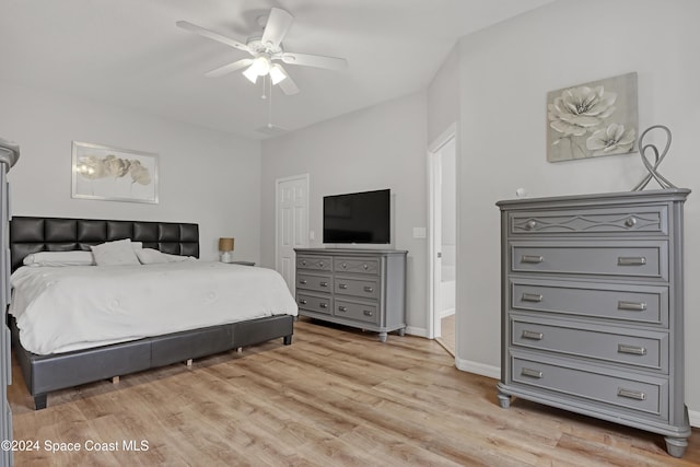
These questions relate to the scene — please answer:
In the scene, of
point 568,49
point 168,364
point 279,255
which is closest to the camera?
point 568,49

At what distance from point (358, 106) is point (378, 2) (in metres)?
2.11

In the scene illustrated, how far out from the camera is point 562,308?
223 centimetres

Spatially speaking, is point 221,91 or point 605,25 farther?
point 221,91

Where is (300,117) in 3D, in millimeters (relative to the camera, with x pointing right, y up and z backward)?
(-681, 1586, -5242)

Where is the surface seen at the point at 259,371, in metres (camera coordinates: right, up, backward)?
(-0.73, -1.11, -3.08)

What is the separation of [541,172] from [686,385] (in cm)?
153

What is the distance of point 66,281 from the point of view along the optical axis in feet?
8.41

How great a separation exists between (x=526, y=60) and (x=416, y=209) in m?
1.87

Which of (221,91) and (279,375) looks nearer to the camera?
(279,375)

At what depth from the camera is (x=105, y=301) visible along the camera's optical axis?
2654mm

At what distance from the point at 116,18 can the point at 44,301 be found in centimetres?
212

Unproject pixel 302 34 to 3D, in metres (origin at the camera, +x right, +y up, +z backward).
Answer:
(-0.39, 1.62, -3.11)

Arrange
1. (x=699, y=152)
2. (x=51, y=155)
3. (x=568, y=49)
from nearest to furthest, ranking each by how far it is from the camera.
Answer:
(x=699, y=152) → (x=568, y=49) → (x=51, y=155)

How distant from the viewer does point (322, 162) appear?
213 inches

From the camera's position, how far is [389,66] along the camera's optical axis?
370 centimetres

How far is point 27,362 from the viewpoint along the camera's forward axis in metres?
2.38

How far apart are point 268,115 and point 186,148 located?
1352 millimetres

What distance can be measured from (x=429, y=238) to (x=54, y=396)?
3420 millimetres

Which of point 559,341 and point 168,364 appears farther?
point 168,364

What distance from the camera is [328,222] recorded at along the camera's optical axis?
201 inches

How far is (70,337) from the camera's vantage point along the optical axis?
2.47m

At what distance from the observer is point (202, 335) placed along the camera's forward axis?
10.3 feet
